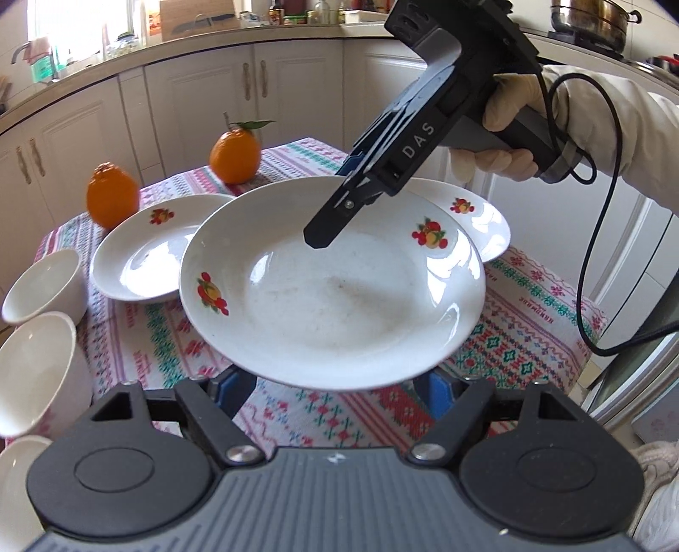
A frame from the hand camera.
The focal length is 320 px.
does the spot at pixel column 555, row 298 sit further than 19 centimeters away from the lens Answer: Yes
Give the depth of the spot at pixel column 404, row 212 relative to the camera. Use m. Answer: About 0.221 meters
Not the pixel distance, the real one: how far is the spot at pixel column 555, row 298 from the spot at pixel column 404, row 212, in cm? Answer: About 18.8 centimeters
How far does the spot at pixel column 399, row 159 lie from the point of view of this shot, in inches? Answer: About 5.6 inches
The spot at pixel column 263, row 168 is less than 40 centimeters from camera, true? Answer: No
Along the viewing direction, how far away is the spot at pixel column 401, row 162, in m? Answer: About 0.143 meters
